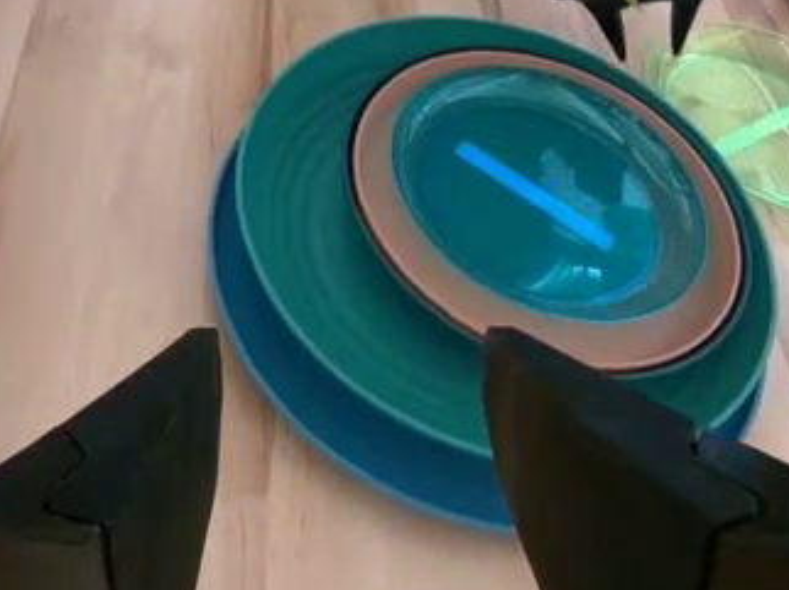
Aligning the claw with the blue plate at (x=427, y=473) in the gripper's frame takes 4 cm to the right and 14 cm down.
Moving straight along its axis, the tool tip reaches the level of the tan plate at (x=633, y=346) after 19 cm.
Counting only the direction the gripper points, the teal plate at (x=388, y=348) is ahead of the jaw tips by 18 cm.
Horizontally, the tan plate at (x=633, y=346) is offset from the gripper to the right.
Along where the gripper points, the separation between its tips and the blue plate at (x=427, y=473) is 15 cm.
